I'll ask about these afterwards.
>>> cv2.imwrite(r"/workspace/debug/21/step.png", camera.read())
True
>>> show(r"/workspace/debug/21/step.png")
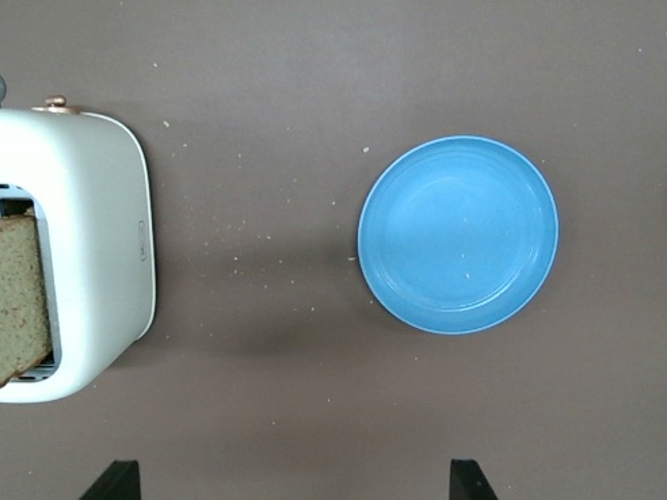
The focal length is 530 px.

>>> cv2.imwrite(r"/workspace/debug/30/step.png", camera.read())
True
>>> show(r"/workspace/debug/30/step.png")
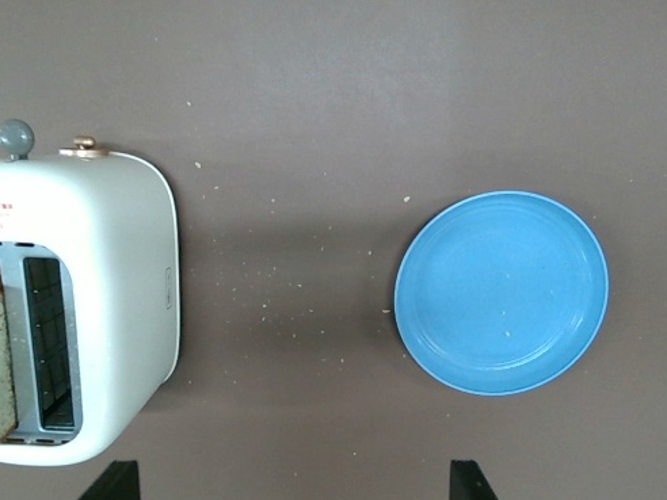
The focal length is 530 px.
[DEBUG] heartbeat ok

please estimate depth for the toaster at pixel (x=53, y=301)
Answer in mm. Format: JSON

{"value_mm": 384}

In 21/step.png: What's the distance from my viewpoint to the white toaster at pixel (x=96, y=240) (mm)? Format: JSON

{"value_mm": 401}

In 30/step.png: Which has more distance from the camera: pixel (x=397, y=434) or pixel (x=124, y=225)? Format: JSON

{"value": "pixel (x=397, y=434)"}

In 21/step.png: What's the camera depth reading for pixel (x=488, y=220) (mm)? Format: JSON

{"value_mm": 534}

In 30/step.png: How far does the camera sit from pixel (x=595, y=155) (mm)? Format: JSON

{"value_mm": 484}

